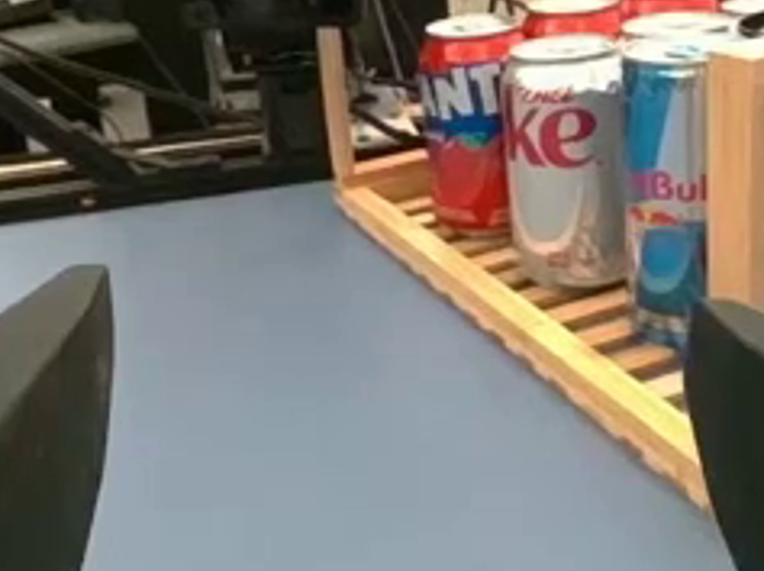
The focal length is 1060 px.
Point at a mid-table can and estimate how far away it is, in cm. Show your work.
Position in the image: (662, 62)
Endpoints: (664, 40), (664, 346)
Size in pixels = 346 - 40 = 306 px
True size ≈ 13.6 cm
Distance = focal length · true size / size in pixels = 1060 · 13.6 / 306 = 47.1 cm
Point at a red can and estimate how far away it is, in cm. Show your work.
Position in the image: (469, 43)
Endpoints: (457, 230), (472, 15)
Size in pixels = √((472 - 457)² + (230 - 15)²) = 216 px
True size ≈ 12.6 cm
Distance = focal length · true size / size in pixels = 1060 · 12.6 / 216 = 61.8 cm
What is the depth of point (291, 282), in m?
0.603
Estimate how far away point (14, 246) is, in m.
0.708
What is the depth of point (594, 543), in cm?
36.1
